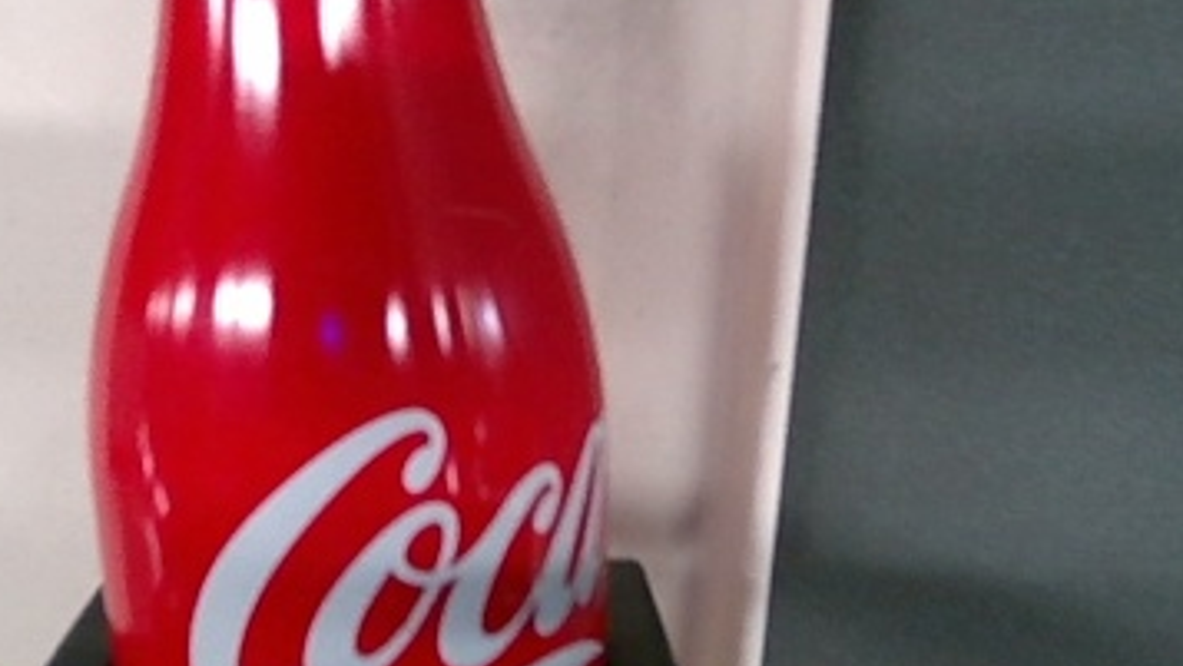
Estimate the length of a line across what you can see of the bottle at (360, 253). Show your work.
True size ≈ 3.8 cm
Edges: (110, 257), (568, 250)
Apparent size = √((568 − 110)² + (257 − 250)²) = 458 px
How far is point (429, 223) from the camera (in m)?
0.10
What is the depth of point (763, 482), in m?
0.17
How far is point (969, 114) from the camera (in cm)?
16.9
